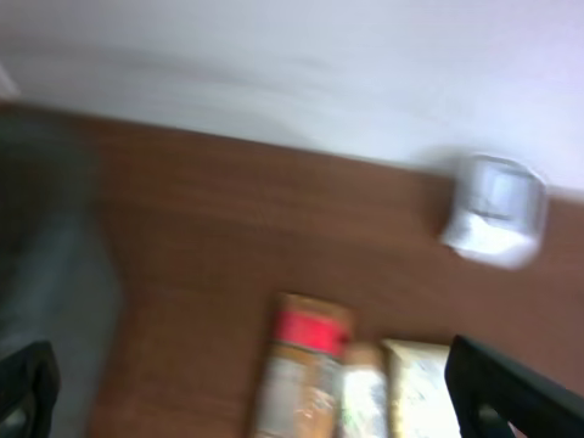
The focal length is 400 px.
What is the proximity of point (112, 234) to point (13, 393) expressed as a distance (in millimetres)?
516

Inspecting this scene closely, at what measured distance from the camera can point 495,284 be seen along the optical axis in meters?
0.583

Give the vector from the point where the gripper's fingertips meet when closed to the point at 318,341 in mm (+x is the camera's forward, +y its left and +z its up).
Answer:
(391, -40, -115)

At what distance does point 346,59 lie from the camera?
508mm

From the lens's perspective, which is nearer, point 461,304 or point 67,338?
point 67,338

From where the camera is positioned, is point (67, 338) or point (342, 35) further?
point (342, 35)

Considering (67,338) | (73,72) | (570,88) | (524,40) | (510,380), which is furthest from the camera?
(73,72)

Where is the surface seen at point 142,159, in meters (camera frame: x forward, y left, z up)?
(0.613, 0.239, 0.095)

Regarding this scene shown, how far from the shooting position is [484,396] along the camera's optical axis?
79 millimetres

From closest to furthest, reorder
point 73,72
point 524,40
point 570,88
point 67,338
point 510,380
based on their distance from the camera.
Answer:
1. point 510,380
2. point 67,338
3. point 524,40
4. point 570,88
5. point 73,72

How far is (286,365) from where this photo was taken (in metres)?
0.466

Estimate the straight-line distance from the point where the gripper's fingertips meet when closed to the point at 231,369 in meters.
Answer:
0.428

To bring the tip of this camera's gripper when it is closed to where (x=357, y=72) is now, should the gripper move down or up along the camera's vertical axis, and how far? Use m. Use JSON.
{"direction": "up", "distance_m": 0.225}

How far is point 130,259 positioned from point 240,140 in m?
0.260

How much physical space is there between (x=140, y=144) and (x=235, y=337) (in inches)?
13.73

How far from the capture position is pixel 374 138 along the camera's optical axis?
0.636 meters

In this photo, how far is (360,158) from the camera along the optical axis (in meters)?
0.659

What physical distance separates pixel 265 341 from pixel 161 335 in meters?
0.135

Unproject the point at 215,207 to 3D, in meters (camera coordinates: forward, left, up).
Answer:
(0.590, 0.116, 0.018)

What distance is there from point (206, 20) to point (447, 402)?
530 millimetres

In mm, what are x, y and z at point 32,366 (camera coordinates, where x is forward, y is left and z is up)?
(82, 58, -33)

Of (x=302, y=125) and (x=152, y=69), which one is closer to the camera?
(x=152, y=69)

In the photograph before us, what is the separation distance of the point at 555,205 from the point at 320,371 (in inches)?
18.42

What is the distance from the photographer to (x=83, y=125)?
63.2cm

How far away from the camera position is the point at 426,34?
1.535 ft

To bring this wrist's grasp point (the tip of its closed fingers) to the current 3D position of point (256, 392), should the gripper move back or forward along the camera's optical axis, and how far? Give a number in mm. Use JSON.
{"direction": "forward", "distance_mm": 385}

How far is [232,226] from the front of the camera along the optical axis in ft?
1.896
